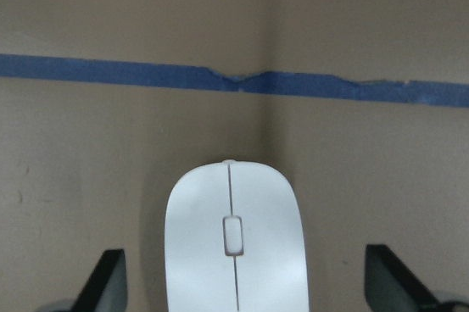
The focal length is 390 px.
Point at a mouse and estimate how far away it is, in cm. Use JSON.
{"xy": [235, 257], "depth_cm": 15.6}
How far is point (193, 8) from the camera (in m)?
0.166
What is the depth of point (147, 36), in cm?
16.8
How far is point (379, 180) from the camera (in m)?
0.173
